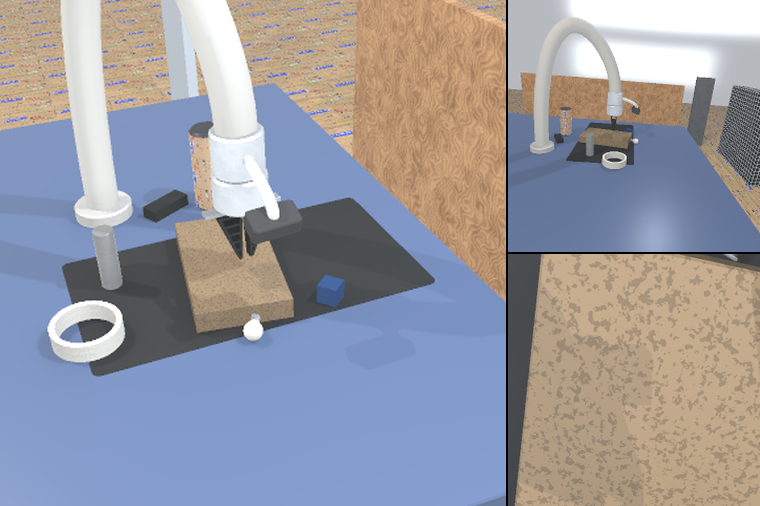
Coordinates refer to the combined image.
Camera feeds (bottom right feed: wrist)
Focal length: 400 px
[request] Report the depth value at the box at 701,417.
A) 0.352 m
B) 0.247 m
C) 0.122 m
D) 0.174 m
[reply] C)
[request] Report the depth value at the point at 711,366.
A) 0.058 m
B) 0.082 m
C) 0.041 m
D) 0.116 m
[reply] D)
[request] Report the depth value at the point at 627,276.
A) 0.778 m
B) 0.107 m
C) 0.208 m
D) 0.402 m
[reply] B)
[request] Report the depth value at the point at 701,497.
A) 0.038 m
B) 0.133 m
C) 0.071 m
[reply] B)
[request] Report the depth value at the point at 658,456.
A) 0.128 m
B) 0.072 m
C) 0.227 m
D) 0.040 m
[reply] A)
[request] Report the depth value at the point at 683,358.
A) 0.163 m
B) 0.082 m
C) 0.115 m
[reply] C)
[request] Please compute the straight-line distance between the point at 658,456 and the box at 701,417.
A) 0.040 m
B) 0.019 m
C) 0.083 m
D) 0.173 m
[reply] B)
